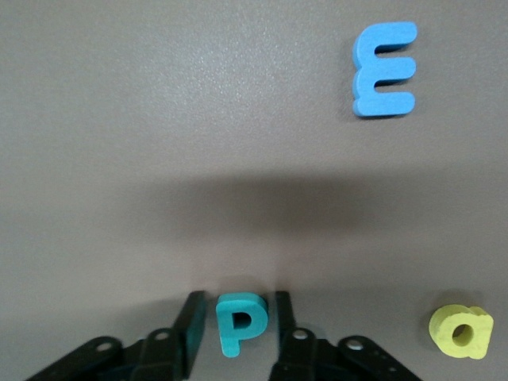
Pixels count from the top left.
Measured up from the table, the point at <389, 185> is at 0.000 m.
